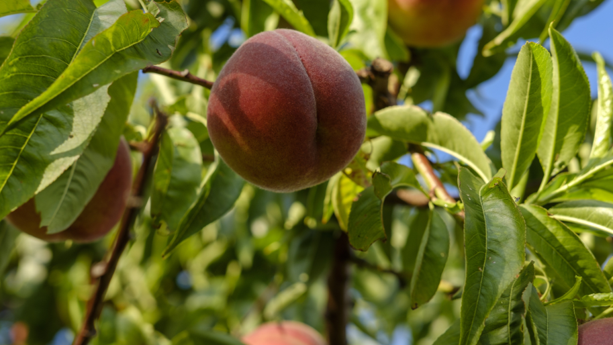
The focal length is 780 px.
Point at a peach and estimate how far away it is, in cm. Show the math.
Position in the image: (286, 112)
Edges: (261, 32), (311, 184)
Span in the image = sqrt((311 - 261)^2 + (184 - 32)^2) = 160 px
Actual span: about 6.9 cm
Depth = focal length * actual span / span in the image = 780 * 6.9 / 160 = 33.6 cm
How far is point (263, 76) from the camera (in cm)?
33.0
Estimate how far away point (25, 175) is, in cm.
30.7
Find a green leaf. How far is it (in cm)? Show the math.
Position in the image: (88, 164)
Edges: (48, 232), (136, 74)
Span in the image = sqrt((136 - 48)^2 + (232 - 74)^2) = 181 px
Actual span: about 8.6 cm
Depth = focal length * actual span / span in the image = 780 * 8.6 / 181 = 37.1 cm
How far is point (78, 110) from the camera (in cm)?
31.9
